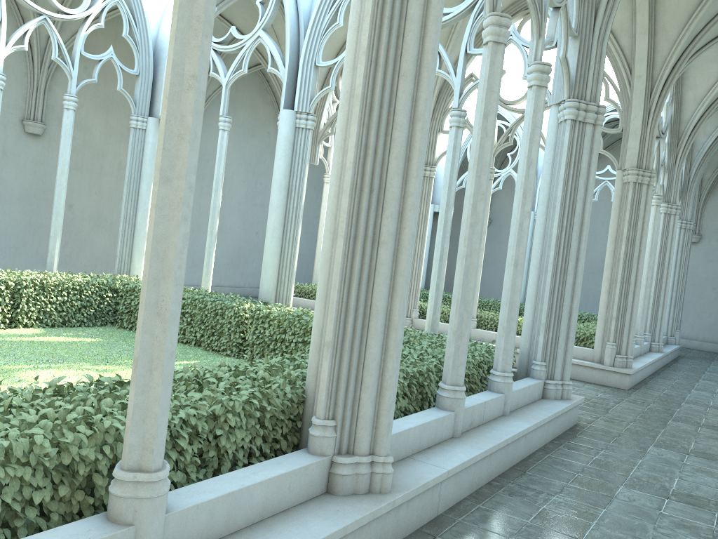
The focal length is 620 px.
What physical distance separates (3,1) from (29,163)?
5579 millimetres

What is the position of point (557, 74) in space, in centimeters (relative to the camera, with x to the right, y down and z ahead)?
(255, -250, 796)

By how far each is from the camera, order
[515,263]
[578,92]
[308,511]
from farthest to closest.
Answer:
[578,92] → [515,263] → [308,511]

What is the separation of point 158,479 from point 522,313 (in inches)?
738

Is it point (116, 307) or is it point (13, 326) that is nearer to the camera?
point (13, 326)

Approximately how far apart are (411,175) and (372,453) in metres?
1.78

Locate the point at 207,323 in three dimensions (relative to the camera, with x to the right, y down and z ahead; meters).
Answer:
(-2.38, 0.85, 9.74)

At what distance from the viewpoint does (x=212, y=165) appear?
19590mm

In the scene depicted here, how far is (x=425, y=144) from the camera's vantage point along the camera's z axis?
394 cm

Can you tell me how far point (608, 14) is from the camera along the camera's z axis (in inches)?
306

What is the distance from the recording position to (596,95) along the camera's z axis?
7823 millimetres

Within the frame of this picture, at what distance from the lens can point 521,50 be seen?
831cm

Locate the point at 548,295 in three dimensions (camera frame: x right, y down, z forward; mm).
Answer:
(2350, 317, 7705)

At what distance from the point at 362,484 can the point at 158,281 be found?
1985mm

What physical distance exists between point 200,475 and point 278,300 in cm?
686

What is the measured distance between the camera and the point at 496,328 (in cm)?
1366

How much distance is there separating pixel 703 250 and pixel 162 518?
23645 mm

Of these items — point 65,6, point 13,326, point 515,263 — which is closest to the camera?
point 515,263

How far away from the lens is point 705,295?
2215cm

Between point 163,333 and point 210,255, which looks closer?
point 163,333

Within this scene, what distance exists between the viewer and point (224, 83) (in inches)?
442

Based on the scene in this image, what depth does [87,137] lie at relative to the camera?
15.9m

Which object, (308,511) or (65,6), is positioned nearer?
(308,511)
